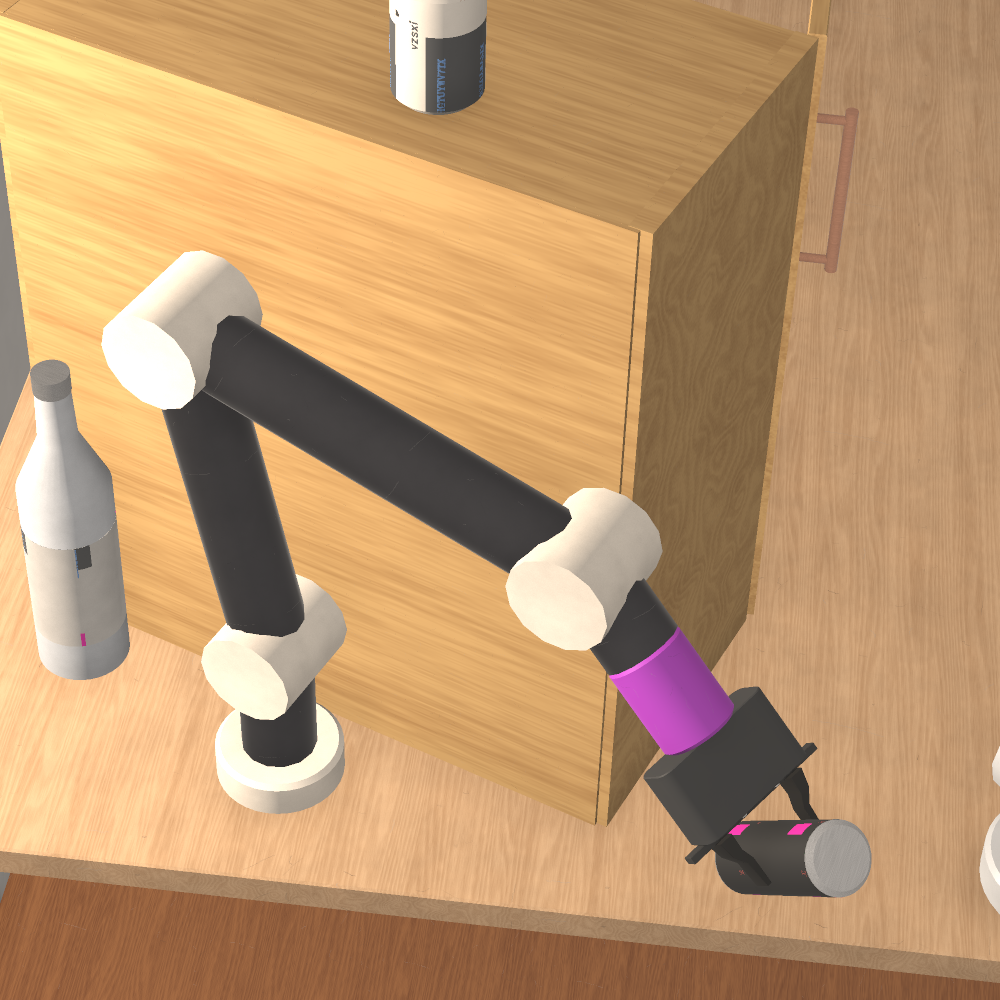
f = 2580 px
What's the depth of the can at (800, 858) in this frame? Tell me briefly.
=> 176 cm from the camera.
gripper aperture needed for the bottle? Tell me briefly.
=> Just about 8 cm.
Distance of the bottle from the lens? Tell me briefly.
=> 203 cm.
